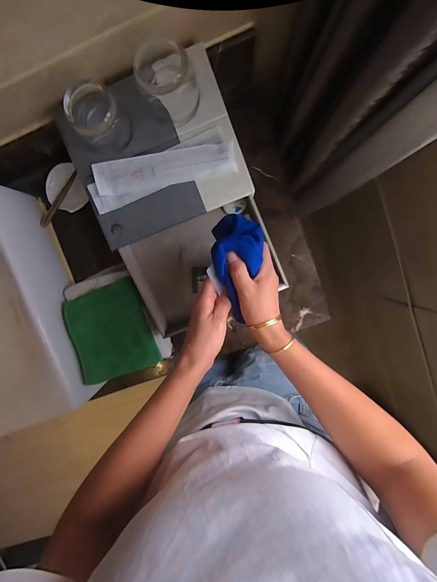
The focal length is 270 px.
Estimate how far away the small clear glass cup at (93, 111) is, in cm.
38.2
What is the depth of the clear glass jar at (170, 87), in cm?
36.5
